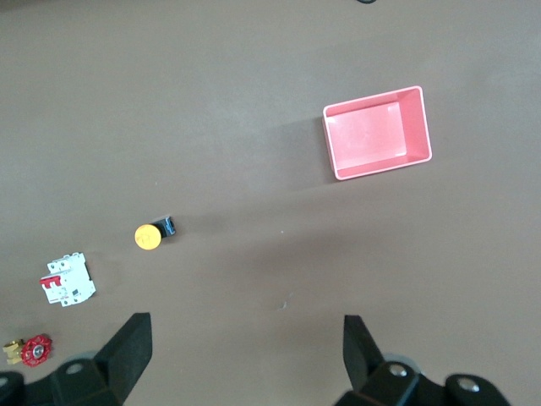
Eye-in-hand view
**Question:** What's the range from the camera to the pink bin at (376, 133)?
A: 38 in B: 21 in
**Answer:** B

**Question:** From the camera, how far is the yellow button at (147, 234)?
A: 19 in B: 34 in
**Answer:** A

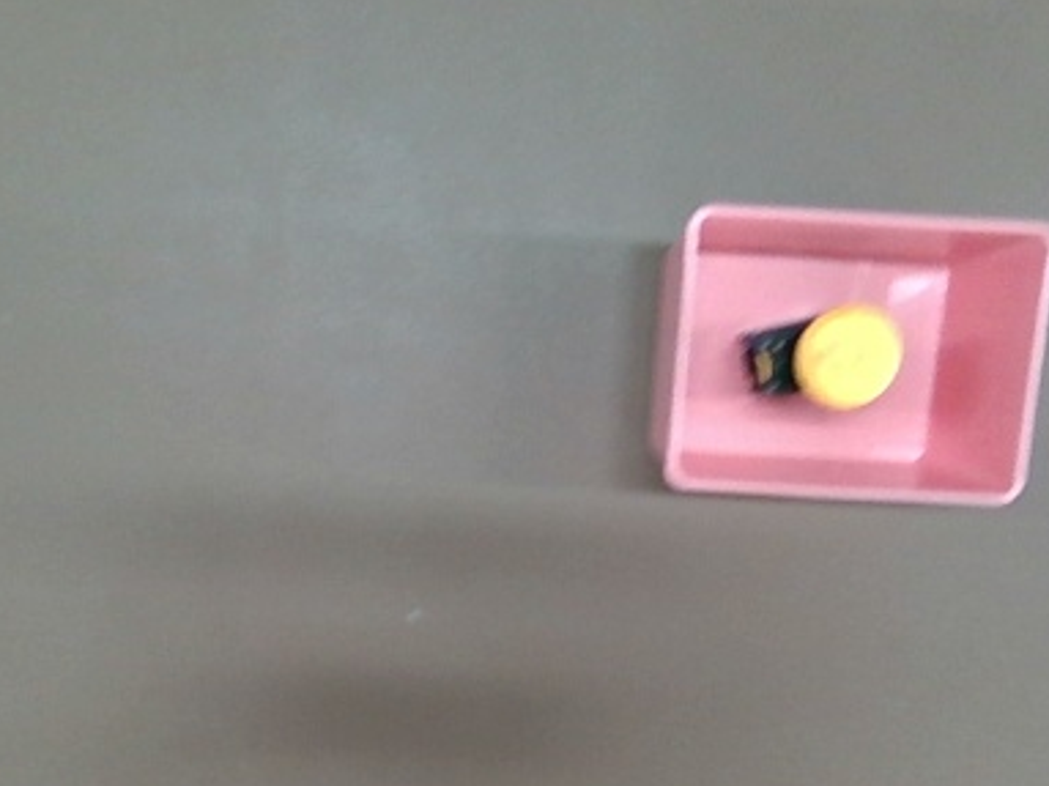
**Question:** What's the range from the camera to the yellow button at (853, 349)?
A: 16 in B: 43 in C: 26 in
**Answer:** A

**Question:** From the camera, how far is the pink bin at (968, 286)?
A: 18 in B: 47 in C: 29 in D: 11 in
**Answer:** A

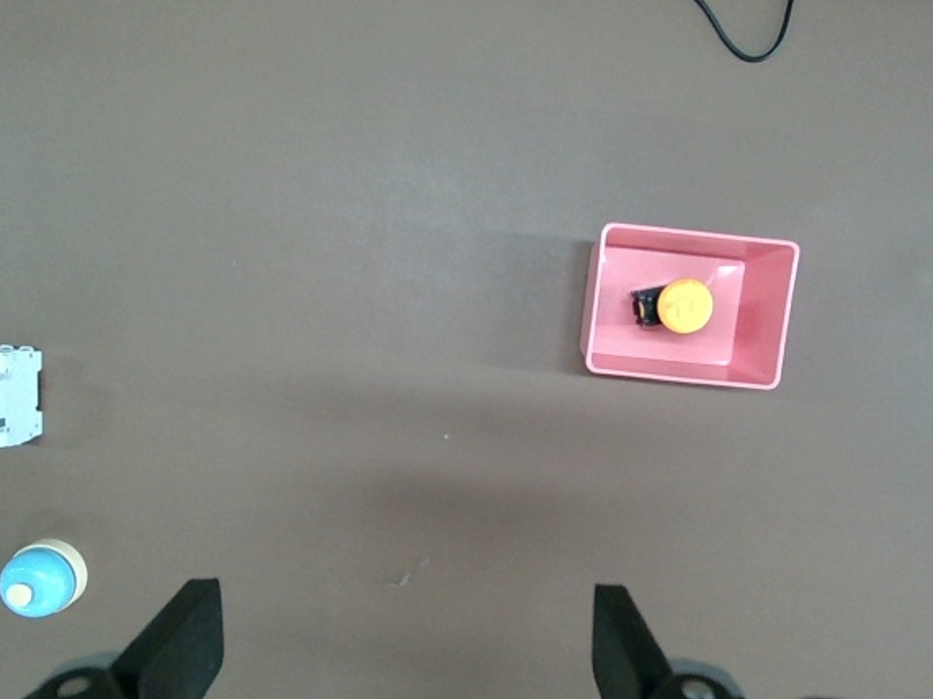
**Question:** What's the range from the camera to the yellow button at (685, 301)?
A: 7 in B: 11 in C: 28 in D: 18 in
**Answer:** D

**Question:** From the camera, how far is the pink bin at (747, 273)?
A: 33 in B: 53 in C: 86 in D: 20 in
**Answer:** D

